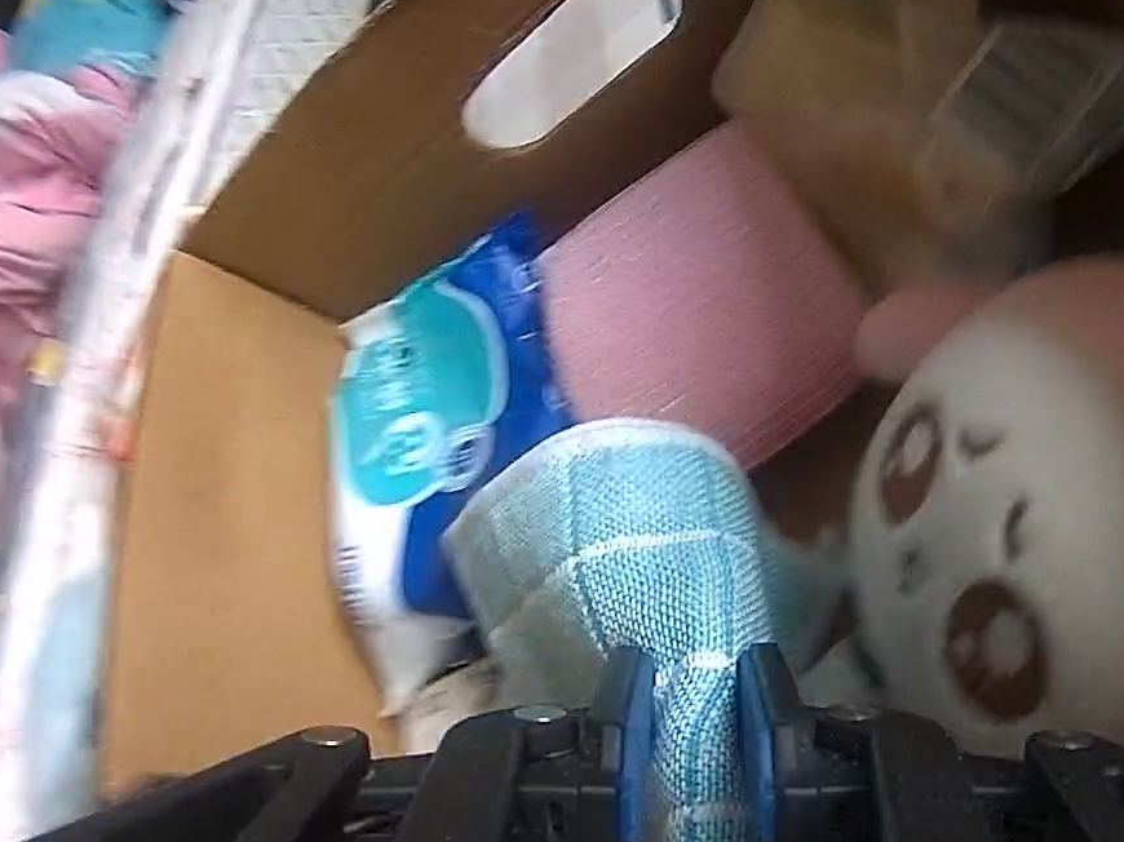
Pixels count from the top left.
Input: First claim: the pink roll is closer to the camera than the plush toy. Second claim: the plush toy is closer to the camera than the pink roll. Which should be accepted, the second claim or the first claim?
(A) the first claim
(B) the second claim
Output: B
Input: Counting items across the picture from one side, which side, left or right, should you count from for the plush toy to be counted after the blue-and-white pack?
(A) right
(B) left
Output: B
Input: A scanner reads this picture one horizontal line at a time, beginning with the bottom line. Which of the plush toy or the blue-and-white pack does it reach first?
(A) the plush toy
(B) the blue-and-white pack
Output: A
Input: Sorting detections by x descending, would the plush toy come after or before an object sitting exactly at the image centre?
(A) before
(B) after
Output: A
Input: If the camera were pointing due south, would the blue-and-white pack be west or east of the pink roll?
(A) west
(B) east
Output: B
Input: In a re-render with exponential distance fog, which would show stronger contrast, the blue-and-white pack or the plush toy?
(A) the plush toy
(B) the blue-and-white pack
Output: A
